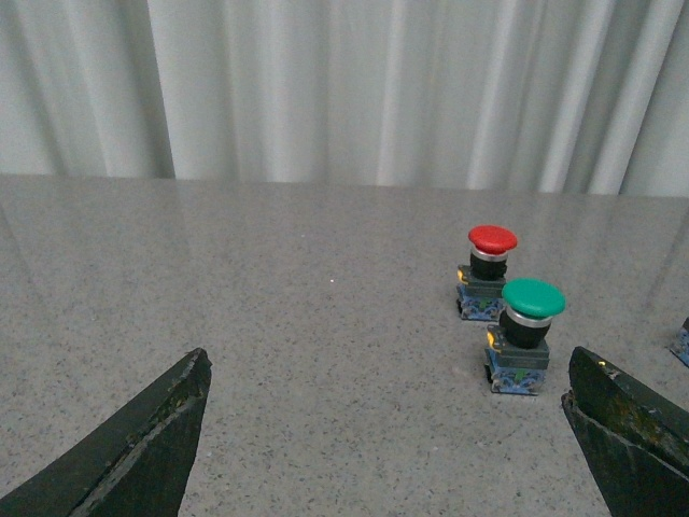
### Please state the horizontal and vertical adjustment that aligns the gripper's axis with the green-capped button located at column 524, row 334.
Right 10.7 cm, down 10.6 cm.

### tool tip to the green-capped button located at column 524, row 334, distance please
20.4 cm.

